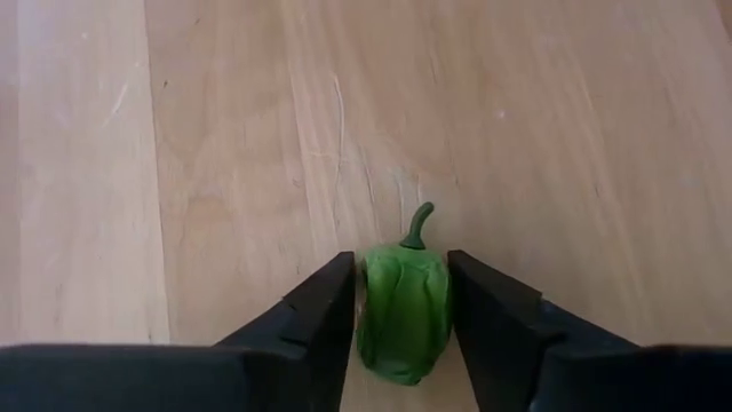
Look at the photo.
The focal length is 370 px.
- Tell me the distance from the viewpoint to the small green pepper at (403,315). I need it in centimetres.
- Roughly 8.5 cm from the viewpoint.
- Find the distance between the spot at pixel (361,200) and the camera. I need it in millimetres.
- Approximately 113 mm.
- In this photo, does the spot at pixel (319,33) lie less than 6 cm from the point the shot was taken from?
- Nope.
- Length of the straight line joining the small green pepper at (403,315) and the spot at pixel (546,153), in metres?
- About 0.067 m, straight-line.
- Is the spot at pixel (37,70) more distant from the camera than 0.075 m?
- Yep.
